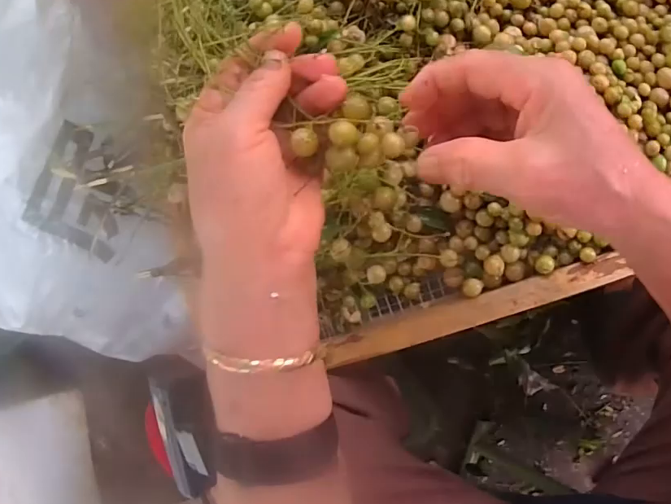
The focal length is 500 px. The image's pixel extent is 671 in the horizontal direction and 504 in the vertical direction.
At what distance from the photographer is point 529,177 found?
0.610ft

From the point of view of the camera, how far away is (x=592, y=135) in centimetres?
17.9

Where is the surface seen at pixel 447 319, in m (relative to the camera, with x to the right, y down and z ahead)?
(0.088, 0.054, 0.386)

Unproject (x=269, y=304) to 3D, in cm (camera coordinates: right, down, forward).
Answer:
(-2.9, 2.3, 21.7)

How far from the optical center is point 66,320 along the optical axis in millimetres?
502

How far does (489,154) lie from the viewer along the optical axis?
0.644ft

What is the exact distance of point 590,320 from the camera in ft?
2.001

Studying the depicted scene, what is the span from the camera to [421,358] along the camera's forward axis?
66.4cm

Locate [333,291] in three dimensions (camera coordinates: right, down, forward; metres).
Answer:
(-0.002, 0.033, 0.420)

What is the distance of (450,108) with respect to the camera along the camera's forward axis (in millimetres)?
231

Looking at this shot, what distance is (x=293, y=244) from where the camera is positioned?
0.221 meters

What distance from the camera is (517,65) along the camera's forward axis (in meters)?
0.190
